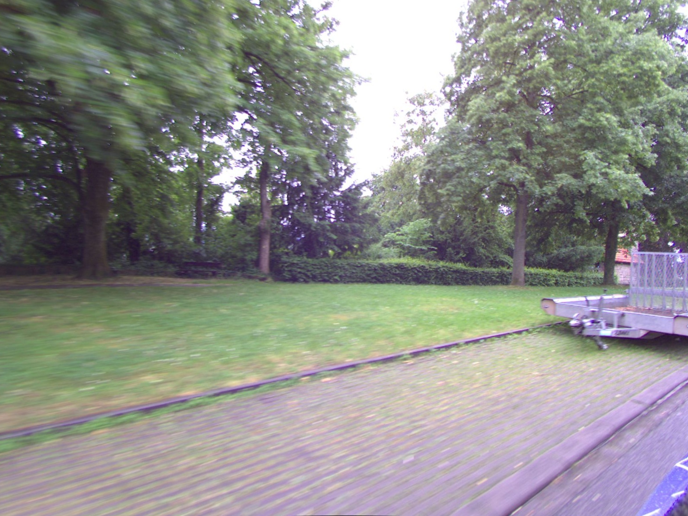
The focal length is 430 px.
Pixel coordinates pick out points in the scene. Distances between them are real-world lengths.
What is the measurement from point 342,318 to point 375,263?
14.1m

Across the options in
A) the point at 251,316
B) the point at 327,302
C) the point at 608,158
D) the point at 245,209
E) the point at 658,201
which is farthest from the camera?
the point at 245,209

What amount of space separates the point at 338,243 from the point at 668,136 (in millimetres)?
14039

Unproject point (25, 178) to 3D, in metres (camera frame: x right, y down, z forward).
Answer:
(-10.38, -2.50, 13.98)

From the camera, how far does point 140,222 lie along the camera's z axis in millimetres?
21939

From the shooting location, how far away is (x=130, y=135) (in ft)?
12.8

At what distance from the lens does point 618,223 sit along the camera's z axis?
21316mm

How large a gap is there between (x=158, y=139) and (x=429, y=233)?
20.3 metres

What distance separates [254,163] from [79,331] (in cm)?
1404

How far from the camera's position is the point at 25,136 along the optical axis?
58.1 feet

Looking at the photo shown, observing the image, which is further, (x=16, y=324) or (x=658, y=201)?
(x=658, y=201)

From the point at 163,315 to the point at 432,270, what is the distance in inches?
758

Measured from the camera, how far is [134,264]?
62.0 ft

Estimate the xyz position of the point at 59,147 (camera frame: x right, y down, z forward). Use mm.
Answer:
(-10090, -3764, 15193)

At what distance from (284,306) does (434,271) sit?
56.4 feet

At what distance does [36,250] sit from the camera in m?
17.9

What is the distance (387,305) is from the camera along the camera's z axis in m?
9.25

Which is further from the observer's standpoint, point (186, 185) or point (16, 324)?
point (186, 185)

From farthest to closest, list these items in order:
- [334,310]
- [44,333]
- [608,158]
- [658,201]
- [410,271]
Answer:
[410,271]
[658,201]
[608,158]
[334,310]
[44,333]

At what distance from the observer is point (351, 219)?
2194 cm

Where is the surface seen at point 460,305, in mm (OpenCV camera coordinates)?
(2627, 1041, 9615)

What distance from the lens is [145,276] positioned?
17.7 meters

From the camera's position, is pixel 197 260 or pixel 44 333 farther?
pixel 197 260
